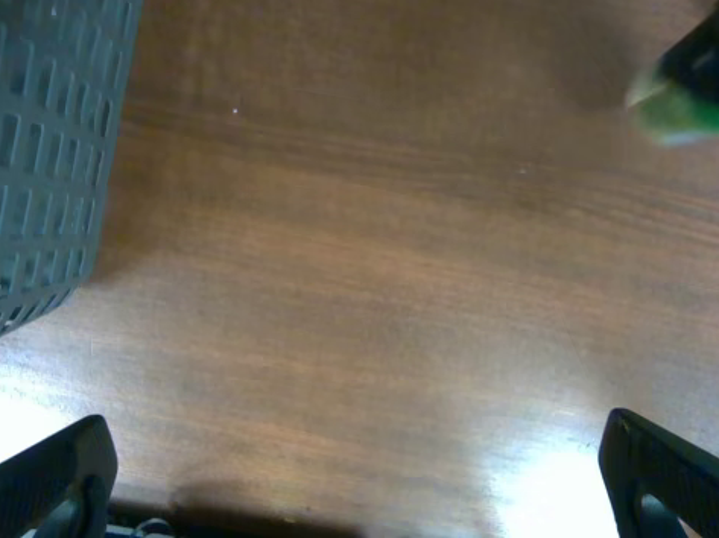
Input: sideways and vertical correction to aim the gripper at the dark grey perforated basket at column 3, row 64? Answer in a sentence.
Output: The gripper is lined up with the dark grey perforated basket at column 3, row 64 once it moves 16.8 centimetres left and 5.6 centimetres up.
